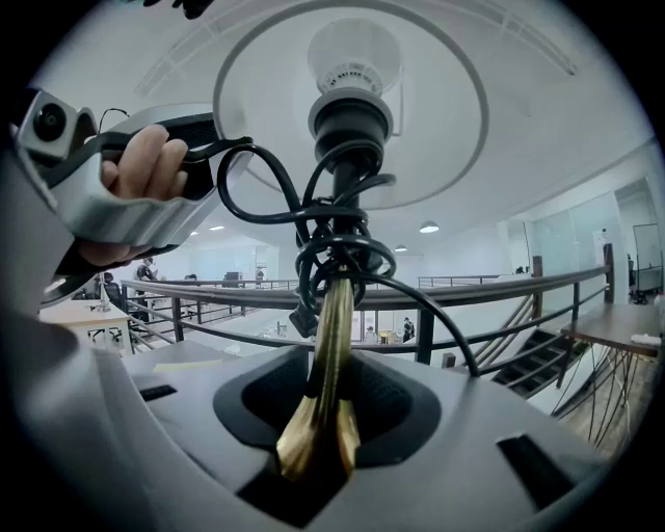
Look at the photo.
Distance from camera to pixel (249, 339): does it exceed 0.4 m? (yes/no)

Yes.

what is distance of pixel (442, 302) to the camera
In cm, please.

Around 50.8 cm.

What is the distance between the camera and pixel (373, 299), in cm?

Around 55.5 cm.

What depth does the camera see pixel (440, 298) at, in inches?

Around 20.0 in.

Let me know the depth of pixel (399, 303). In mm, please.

Around 537 mm.

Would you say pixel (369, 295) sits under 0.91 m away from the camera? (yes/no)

Yes.

